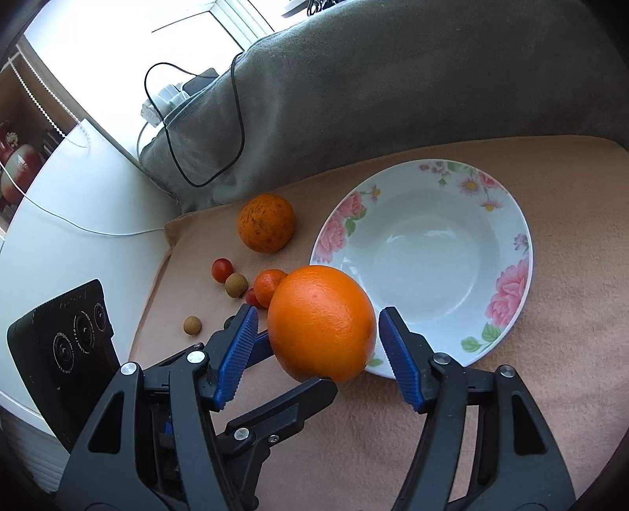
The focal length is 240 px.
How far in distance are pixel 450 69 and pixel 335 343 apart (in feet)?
0.752

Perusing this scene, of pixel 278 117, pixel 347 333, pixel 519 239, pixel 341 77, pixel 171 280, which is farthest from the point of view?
pixel 171 280

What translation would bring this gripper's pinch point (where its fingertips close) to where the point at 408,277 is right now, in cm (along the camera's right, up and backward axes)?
(7.3, 1.3, -5.5)

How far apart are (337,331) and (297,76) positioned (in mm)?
215

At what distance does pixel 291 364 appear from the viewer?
0.333 ft

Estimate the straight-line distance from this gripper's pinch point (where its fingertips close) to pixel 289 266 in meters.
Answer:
0.141

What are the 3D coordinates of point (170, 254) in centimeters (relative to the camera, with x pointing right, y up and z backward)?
(-33.2, -1.3, -47.6)

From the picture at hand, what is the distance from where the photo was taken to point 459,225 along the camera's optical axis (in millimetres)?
175

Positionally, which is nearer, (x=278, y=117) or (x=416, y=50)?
(x=416, y=50)

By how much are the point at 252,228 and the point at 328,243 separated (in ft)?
0.316

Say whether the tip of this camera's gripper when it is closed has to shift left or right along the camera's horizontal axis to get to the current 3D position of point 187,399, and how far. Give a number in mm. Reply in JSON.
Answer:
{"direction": "left", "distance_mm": 38}

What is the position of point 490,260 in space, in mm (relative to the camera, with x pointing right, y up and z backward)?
(126, -9, -142)

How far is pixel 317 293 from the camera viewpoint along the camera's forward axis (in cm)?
10.2

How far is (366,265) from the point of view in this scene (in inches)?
8.21

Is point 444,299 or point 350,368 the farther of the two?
point 444,299

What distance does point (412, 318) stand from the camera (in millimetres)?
163

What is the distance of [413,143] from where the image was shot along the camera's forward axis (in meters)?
0.233

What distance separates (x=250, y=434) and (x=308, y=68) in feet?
0.845

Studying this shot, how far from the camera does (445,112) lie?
0.186 m

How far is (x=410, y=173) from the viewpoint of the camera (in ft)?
0.680

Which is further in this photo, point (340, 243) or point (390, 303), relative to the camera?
point (340, 243)

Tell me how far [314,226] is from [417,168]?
0.131 m

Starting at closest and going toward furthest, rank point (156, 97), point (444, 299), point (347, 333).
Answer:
point (347, 333) < point (444, 299) < point (156, 97)

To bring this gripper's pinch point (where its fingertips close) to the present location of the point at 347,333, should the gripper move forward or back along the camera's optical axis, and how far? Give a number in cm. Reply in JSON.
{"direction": "back", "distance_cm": 3.3}

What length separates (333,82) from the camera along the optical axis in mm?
184

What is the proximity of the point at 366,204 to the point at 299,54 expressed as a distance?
0.519ft

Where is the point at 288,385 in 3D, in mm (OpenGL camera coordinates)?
(-25, -120, -186)
